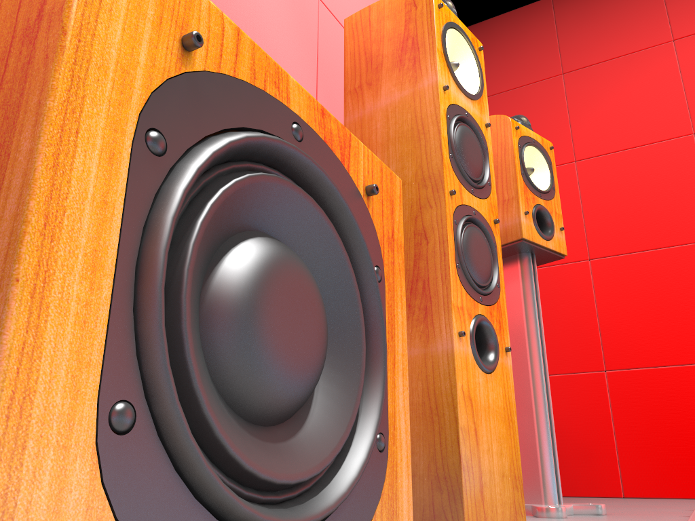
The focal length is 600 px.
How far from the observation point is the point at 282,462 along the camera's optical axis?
1.16 ft

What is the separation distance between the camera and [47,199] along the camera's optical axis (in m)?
0.25

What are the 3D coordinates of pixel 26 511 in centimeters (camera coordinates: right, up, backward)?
(-12, -9, -22)

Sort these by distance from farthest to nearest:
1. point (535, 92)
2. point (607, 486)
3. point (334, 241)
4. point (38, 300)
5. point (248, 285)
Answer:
point (535, 92), point (607, 486), point (334, 241), point (248, 285), point (38, 300)

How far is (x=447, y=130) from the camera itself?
1091 mm

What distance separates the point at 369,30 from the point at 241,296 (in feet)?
3.48

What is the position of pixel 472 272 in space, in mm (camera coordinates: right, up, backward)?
(215, -21, -1040)

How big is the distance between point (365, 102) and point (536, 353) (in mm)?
751

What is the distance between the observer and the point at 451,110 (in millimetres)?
1121

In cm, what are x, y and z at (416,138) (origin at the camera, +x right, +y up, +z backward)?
(13, 22, -111)

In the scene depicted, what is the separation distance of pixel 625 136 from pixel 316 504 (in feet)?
9.37

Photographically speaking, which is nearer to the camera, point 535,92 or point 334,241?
point 334,241

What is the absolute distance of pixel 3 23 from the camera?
30 cm

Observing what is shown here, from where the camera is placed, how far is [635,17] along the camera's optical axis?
2.94 metres

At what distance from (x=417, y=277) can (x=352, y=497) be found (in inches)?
25.2

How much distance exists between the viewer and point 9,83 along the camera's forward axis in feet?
0.91

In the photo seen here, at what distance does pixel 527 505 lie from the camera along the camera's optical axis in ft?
4.49

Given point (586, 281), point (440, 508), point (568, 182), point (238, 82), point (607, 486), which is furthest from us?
point (568, 182)

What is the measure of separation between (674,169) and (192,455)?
9.33 ft

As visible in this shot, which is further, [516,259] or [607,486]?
[607,486]

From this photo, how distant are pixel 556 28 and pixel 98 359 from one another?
3.37 m

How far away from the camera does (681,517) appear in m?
1.31
